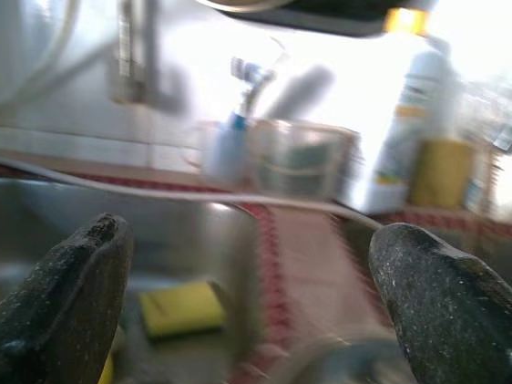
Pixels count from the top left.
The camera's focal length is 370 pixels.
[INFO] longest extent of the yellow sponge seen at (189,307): 9.4 centimetres.
